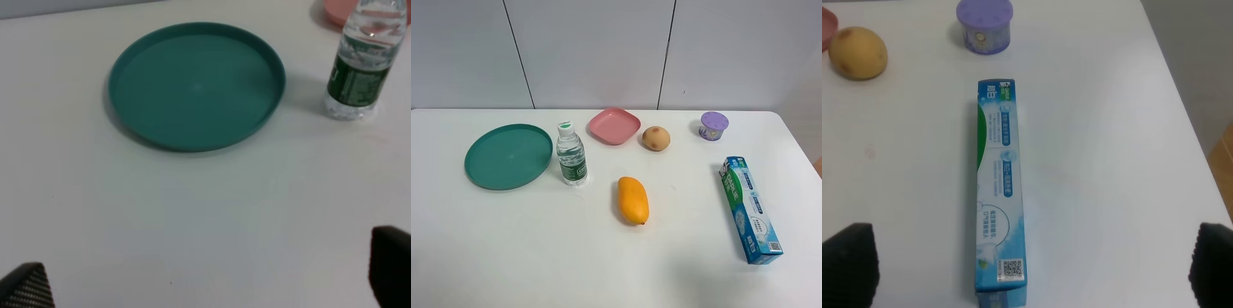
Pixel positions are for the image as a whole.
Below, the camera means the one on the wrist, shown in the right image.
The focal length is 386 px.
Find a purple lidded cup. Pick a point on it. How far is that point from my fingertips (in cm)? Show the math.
Where the fingertips would meet: pixel (1040, 256), depth ≈ 12.0 cm
Purple lidded cup: pixel (986, 26), depth ≈ 48.6 cm
Ahead = object depth − fingertip depth = 48.6 − 12.0 = 36.6 cm
Right of the fingertips ≈ -5.5 cm
Down from the fingertips ≈ -19.3 cm
Total distance = √(ahead² + right² + down²) = √(36.6² + (-5.5)² + (-19.3)²) = 41.7 cm
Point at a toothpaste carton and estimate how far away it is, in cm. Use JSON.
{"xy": [998, 193], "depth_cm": 33.9}
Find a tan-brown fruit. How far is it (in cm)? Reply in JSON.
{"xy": [857, 52], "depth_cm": 46.1}
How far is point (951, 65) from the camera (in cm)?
52.3
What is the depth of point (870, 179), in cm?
40.8
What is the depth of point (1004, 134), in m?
0.379
